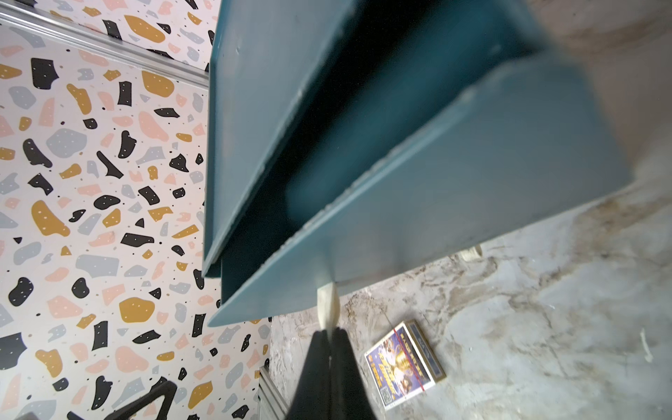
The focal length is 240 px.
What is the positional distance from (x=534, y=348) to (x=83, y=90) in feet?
2.719

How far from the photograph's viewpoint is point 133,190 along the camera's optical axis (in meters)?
0.543

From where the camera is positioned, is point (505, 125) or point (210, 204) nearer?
point (505, 125)

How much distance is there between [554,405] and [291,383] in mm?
476

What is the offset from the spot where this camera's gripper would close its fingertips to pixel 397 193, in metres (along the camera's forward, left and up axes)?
(-0.048, -0.013, 0.054)

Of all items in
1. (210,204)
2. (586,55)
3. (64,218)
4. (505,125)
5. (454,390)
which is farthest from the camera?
(64,218)

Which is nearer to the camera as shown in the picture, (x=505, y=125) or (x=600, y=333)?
(x=505, y=125)

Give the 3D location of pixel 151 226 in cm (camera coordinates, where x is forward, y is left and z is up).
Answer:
(56.0, 42.8, -3.9)

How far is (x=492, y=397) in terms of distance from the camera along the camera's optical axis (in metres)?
0.207

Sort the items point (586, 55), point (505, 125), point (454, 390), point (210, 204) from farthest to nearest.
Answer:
point (454, 390), point (586, 55), point (210, 204), point (505, 125)

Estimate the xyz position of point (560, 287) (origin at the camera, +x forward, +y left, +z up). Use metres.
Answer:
(0.178, -0.173, -0.055)

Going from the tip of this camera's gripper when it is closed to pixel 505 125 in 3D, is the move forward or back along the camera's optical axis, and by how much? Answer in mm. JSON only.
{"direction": "back", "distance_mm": 59}

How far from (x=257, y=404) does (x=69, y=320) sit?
0.483 meters

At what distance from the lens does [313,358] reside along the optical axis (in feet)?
0.252

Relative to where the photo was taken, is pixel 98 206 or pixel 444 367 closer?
pixel 444 367

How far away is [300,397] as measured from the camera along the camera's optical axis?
6.2 centimetres

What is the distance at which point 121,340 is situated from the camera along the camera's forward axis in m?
0.522

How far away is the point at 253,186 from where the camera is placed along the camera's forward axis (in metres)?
0.075

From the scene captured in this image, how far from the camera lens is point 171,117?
0.584 m

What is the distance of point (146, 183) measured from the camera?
55.6cm

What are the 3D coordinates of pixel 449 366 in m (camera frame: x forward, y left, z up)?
(0.239, -0.120, -0.150)

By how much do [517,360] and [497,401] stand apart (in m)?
0.041

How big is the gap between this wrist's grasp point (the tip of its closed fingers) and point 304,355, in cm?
44.7

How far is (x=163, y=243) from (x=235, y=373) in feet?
1.239

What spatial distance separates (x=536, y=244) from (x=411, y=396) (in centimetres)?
19.0

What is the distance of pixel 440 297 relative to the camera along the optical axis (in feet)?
0.829

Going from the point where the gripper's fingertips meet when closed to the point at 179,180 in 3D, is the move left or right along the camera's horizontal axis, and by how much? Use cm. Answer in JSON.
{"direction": "left", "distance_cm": 38.2}
